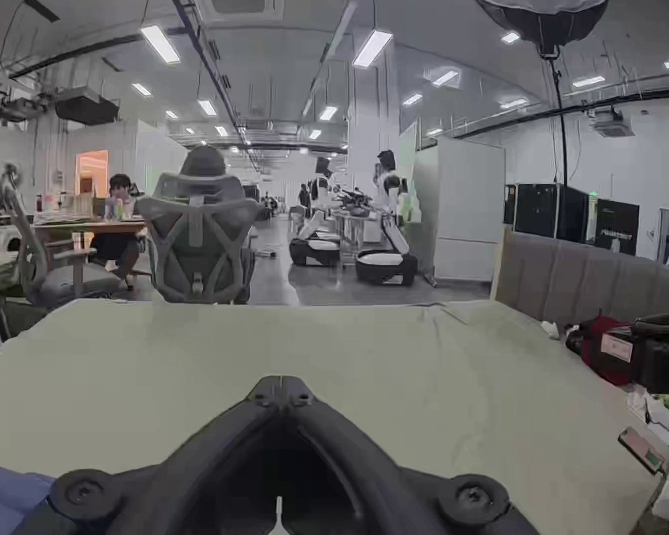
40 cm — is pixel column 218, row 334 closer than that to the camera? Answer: No.
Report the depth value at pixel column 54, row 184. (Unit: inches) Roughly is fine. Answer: 165
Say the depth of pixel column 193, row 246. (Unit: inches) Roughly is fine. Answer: 42
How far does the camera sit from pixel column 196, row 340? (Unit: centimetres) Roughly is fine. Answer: 74
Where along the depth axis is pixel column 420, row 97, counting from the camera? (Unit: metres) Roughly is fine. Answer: 6.49
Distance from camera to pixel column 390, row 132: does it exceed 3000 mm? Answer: Yes.
